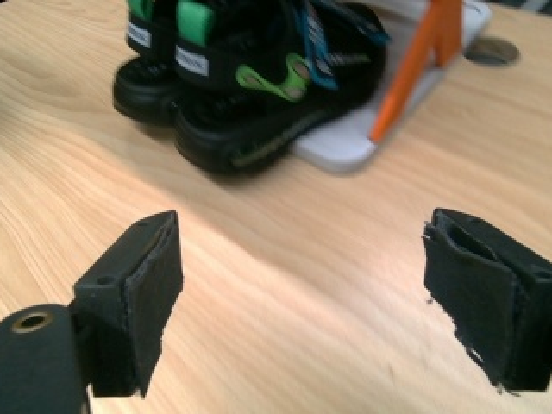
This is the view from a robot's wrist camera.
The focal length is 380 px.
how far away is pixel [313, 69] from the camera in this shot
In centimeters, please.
23.8 cm
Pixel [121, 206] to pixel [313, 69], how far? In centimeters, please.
16.1 cm
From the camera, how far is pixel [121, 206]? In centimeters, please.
26.4 cm
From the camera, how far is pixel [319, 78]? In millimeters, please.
243 mm
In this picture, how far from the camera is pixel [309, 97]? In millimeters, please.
255 mm
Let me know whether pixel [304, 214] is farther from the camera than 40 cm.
no
